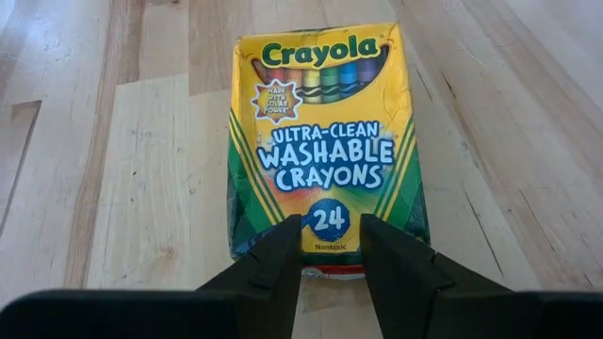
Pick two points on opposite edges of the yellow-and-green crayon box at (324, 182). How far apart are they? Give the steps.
Actual span ≈ 10.5 cm
Edges: (310, 30), (333, 276)
Span in pixels = √((333 − 310)² + (276 − 30)²) = 247 px
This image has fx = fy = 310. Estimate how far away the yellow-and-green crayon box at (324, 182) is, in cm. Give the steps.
Distance = focal length × actual span ÷ span in pixels = 310 × 10.5 ÷ 247 = 13.2 cm
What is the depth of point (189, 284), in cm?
12.5
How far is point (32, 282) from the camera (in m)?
0.129
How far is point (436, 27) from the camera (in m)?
0.186
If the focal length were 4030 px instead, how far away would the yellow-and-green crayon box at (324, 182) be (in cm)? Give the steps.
Distance = focal length × actual span ÷ span in pixels = 4030 × 10.5 ÷ 247 = 171.3 cm
